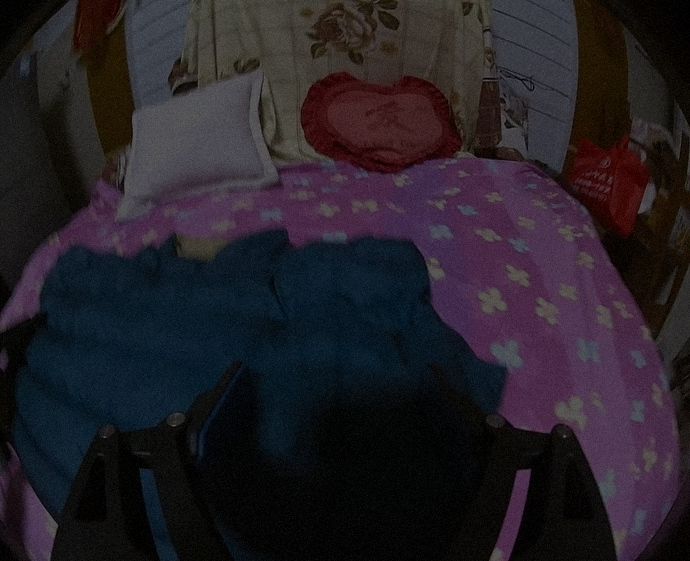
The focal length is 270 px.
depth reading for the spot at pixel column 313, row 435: 0.099 m.
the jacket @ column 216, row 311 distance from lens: 0.162 m.
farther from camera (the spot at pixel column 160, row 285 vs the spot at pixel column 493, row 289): The spot at pixel column 493, row 289.
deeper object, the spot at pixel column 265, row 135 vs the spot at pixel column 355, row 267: The spot at pixel column 265, row 135.
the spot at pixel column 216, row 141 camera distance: 0.495 m.
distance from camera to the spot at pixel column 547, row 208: 0.381 m.
